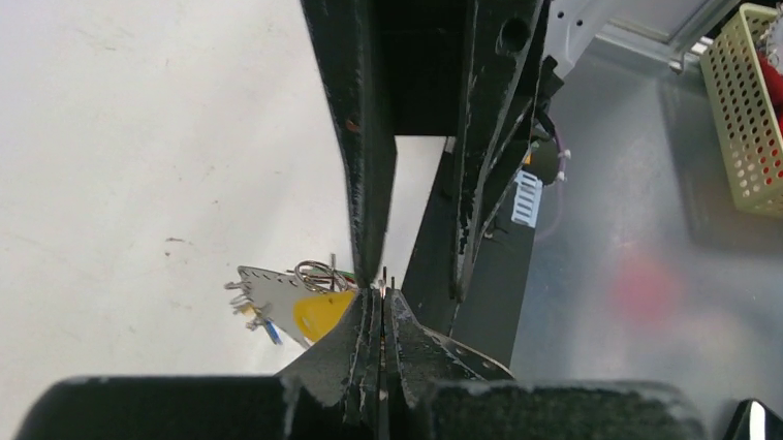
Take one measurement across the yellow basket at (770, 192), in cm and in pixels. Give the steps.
True size ≈ 28.5 cm
Edges: (733, 17), (782, 217)
Size in the image = √((782 − 733)² + (217 − 17)²) = 206 px
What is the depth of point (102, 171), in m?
0.461
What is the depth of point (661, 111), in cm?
62.7
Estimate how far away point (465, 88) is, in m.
0.129
